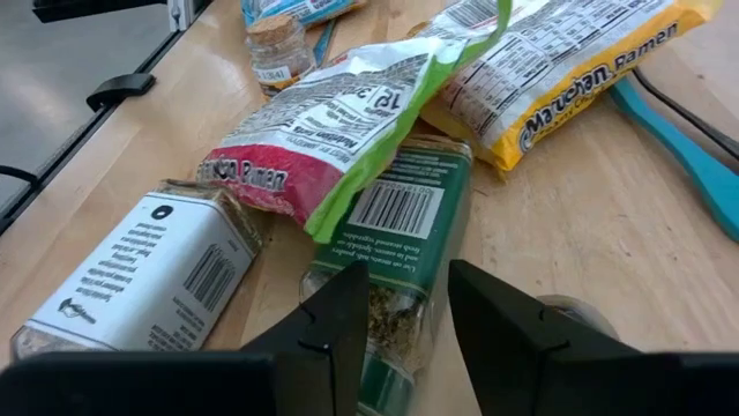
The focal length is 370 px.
- camera depth of the green-labelled jar near (397, 236): 0.124 m.
- distance from fingertips to the ramen packets near (323, 127): 0.058 m.
- fingertip aim correction toward the green-labelled jar near (397, 236): Left by 0.002 m; up by 0.004 m.
